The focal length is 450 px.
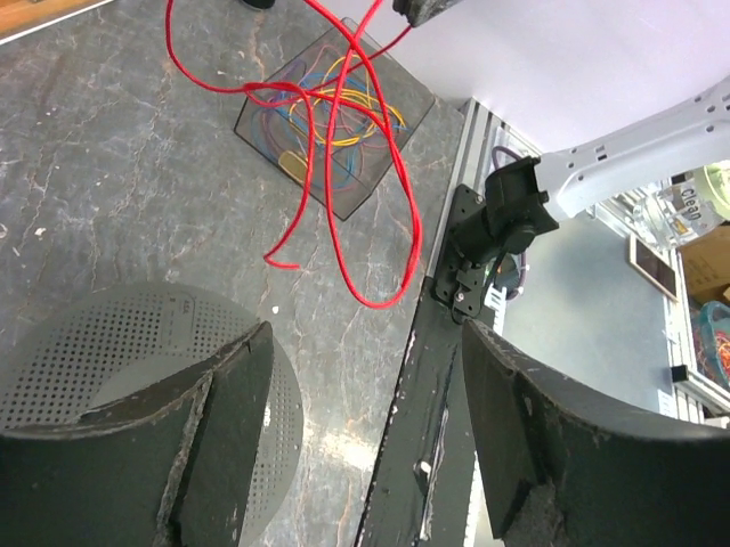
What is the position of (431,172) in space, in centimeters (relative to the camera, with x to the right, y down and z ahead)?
(8.5, -14.5, 63.8)

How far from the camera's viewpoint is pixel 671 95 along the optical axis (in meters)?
0.682

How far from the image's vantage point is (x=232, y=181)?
18.38 inches

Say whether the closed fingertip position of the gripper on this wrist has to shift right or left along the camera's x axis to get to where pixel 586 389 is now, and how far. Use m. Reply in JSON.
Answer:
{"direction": "right", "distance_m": 0.046}

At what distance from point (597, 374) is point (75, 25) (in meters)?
0.771

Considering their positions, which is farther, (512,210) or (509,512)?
(512,210)

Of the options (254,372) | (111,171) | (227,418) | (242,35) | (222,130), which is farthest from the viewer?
(242,35)

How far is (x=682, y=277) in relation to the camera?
919 mm

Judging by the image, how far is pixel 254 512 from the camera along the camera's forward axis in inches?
11.90

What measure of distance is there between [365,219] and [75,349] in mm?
336

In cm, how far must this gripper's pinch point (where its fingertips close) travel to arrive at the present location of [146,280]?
30.6

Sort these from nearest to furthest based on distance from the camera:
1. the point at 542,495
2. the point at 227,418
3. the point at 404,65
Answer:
1. the point at 542,495
2. the point at 227,418
3. the point at 404,65

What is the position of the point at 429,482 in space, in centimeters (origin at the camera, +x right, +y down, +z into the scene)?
(5.8, 21.0, 44.9)

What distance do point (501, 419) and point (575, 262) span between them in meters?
0.704

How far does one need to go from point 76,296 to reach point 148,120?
0.640 ft

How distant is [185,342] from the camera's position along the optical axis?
32.1cm

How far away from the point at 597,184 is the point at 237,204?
0.365 m

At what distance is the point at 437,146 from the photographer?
2.191 ft

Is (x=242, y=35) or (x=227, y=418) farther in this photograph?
(x=242, y=35)

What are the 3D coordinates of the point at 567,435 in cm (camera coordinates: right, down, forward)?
(3.1, 2.5, 7.0)

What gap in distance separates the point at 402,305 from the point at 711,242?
2.555m

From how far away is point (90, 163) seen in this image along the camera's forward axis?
399 mm

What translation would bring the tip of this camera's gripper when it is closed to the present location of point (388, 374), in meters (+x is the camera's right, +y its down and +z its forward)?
(0.020, 0.087, 0.327)

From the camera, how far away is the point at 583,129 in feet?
2.510

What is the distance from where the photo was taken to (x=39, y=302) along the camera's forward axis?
1.117ft

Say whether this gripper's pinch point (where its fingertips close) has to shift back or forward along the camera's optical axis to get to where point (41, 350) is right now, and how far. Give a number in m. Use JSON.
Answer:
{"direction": "forward", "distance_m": 0.126}

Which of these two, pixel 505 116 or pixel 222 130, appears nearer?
pixel 222 130
